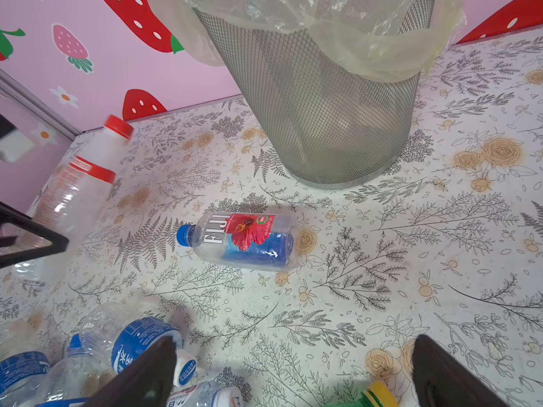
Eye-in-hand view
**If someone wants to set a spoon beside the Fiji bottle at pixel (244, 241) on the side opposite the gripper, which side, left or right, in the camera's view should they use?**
left

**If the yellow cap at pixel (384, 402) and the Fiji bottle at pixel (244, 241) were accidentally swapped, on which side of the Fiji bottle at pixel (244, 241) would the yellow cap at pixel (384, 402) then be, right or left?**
left

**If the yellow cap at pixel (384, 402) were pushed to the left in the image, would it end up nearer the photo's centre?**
yes

